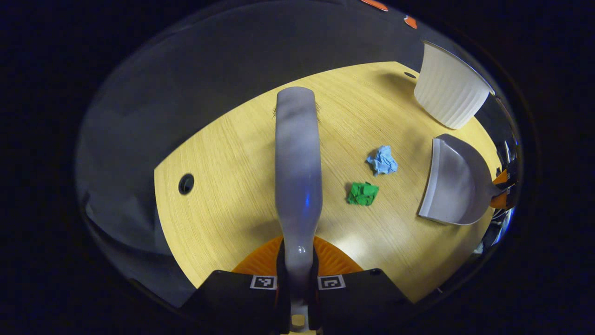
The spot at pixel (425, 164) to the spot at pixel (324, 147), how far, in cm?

around 17.2 centimeters

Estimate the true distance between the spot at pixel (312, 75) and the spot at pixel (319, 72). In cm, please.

around 2.5 centimeters

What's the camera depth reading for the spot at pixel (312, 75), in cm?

around 30.1 centimeters

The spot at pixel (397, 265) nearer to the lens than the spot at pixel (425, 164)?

yes

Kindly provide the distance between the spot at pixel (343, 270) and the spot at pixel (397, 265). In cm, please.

around 14.2 centimeters

